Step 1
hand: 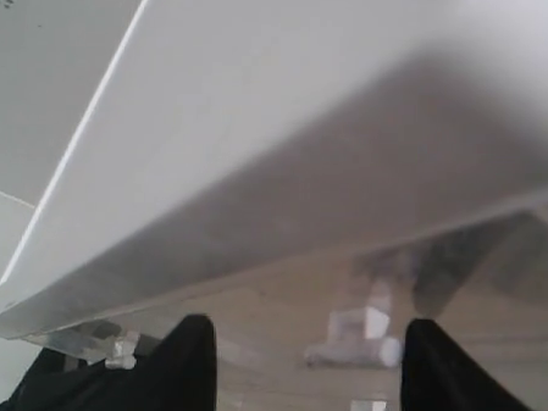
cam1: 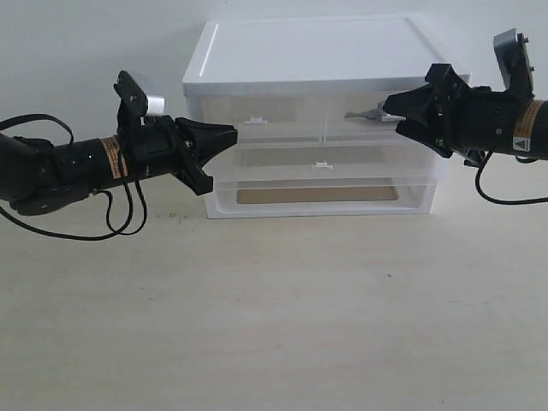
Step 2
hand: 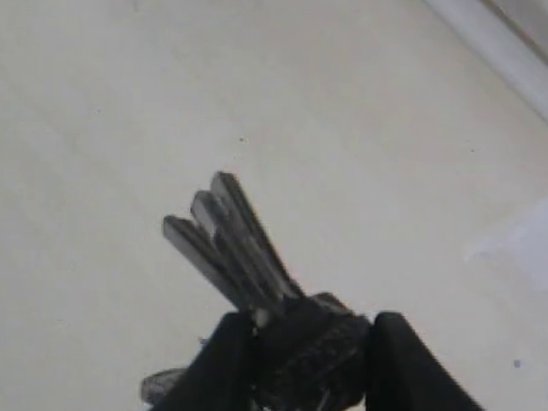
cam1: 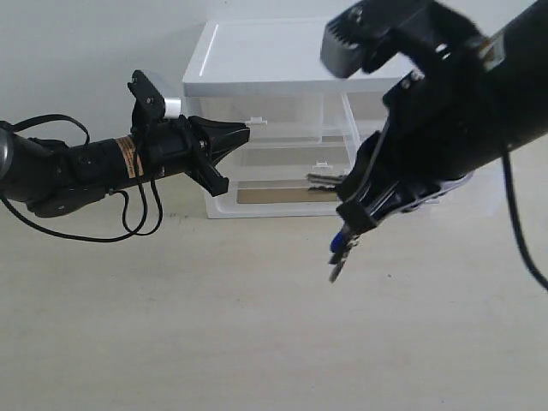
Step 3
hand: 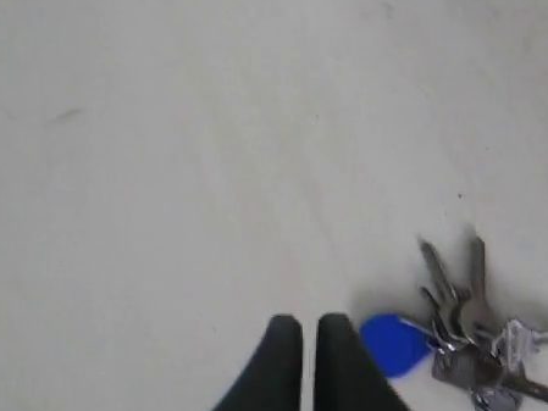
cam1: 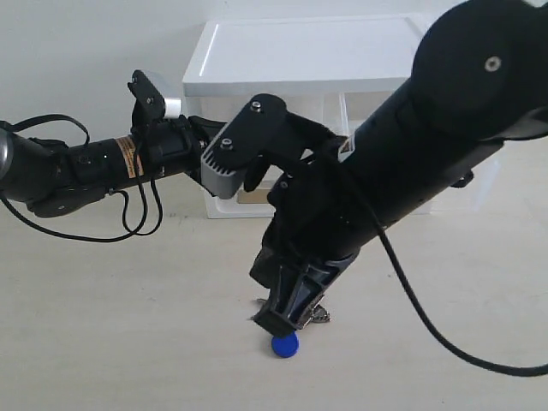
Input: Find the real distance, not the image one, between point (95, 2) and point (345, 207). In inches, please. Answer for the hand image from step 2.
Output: approximately 7.8 in
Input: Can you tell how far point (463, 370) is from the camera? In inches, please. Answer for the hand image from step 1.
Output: approximately 3.6 in
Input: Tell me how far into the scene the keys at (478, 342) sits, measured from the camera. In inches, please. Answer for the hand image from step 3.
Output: approximately 11.0 in
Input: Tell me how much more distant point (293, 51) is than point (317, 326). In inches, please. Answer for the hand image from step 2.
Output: approximately 10.1 in
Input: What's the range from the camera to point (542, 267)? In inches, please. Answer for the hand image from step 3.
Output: approximately 11.5 in
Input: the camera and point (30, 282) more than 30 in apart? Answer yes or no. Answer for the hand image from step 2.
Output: no
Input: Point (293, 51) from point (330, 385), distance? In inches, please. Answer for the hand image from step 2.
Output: approximately 11.4 in
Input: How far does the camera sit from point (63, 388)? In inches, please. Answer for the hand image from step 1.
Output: approximately 12.6 in
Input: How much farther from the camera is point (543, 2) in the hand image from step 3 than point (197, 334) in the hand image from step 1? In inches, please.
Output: 8.5 in
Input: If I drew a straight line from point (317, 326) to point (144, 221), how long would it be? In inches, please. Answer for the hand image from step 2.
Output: approximately 9.5 in
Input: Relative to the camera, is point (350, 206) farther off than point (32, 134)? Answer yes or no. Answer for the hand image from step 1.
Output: no
